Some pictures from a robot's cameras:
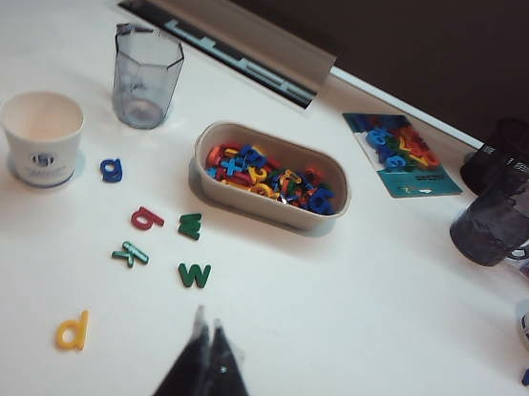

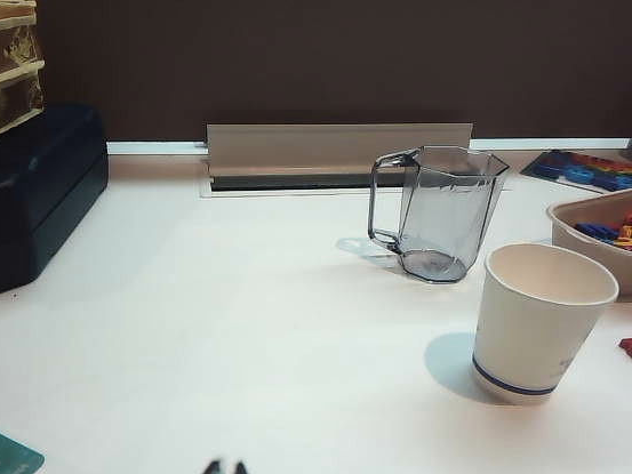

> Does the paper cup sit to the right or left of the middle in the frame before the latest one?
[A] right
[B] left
[B] left
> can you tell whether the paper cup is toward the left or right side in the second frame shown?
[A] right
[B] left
[A] right
